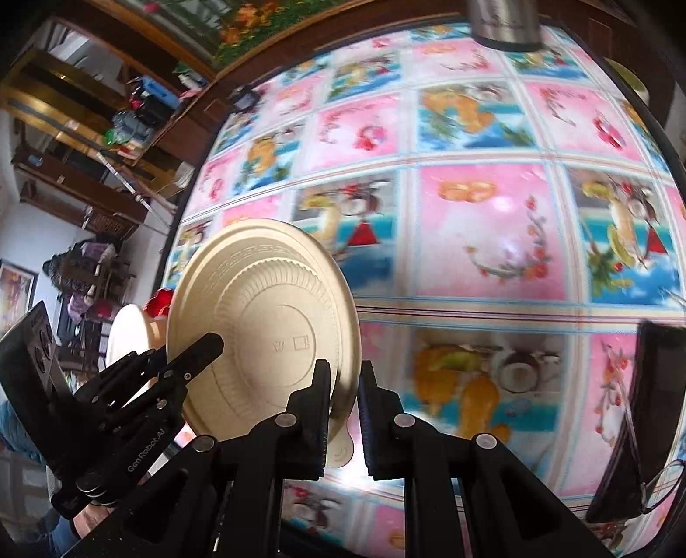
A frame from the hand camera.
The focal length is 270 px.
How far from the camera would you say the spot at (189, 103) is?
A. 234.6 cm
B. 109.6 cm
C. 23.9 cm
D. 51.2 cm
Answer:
B
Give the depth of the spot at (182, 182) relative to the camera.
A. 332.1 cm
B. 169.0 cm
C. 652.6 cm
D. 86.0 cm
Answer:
B
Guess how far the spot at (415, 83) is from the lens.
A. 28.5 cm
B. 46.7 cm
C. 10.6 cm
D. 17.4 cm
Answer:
A
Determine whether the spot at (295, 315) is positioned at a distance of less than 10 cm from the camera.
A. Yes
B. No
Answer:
B
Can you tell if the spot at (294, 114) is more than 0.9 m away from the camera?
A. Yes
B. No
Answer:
B
